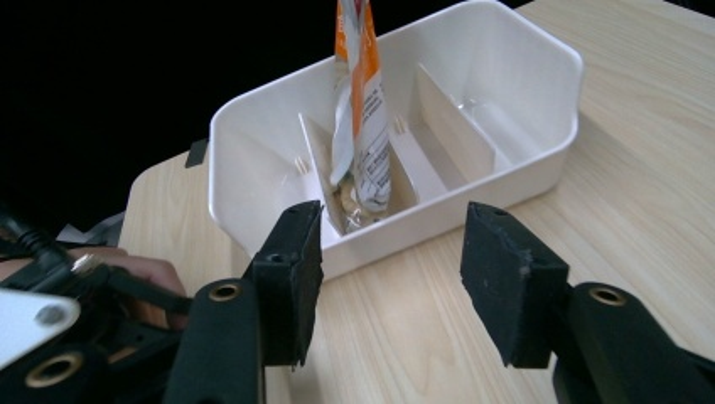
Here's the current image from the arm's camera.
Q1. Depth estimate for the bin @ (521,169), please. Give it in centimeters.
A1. ~22.1 cm

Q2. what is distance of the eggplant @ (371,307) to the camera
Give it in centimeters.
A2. I can't see the eggplant here.

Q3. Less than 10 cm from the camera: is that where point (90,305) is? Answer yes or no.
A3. No

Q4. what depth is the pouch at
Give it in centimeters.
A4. ~21.2 cm

